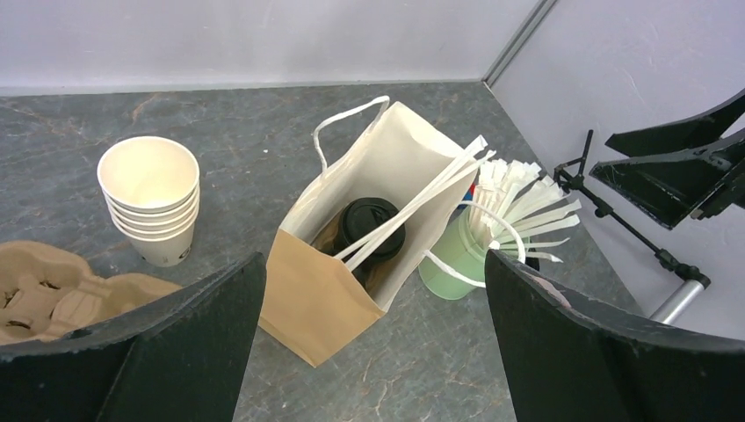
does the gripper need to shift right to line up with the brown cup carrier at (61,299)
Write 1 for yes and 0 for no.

0

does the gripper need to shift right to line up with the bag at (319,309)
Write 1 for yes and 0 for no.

0

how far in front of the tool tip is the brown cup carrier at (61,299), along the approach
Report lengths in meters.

About 0.112 meters

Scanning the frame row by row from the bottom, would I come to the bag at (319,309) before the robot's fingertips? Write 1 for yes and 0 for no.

1

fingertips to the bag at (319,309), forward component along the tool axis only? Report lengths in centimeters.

About 7.9 centimeters

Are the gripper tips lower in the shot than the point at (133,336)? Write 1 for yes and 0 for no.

0

